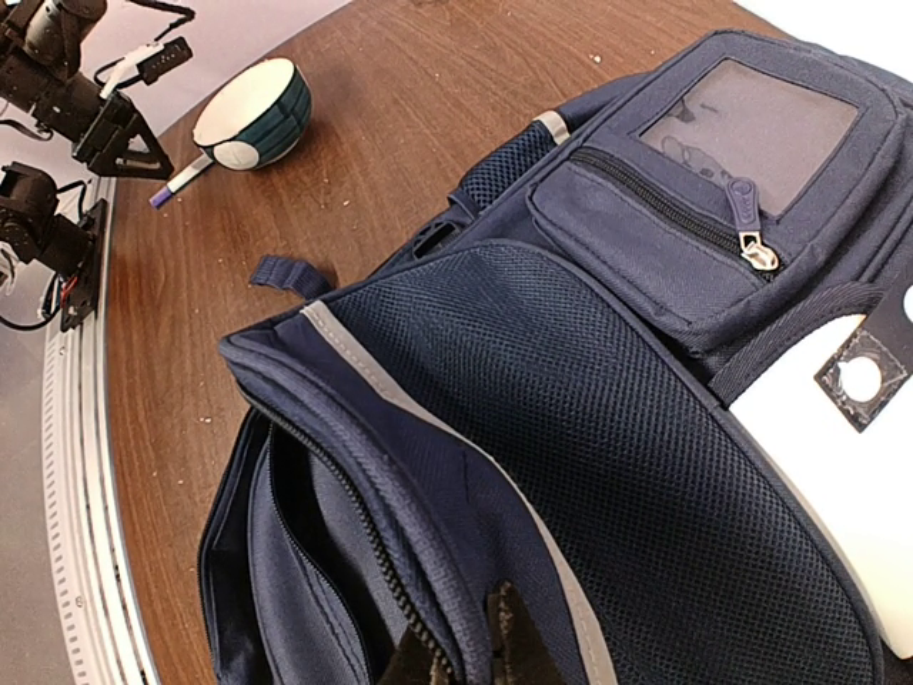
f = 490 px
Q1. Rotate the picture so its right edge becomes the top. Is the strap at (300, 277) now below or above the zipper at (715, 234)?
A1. Below.

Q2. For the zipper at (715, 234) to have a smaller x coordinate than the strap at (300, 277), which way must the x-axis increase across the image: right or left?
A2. Left.

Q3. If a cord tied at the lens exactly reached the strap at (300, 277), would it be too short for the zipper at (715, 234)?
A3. No.

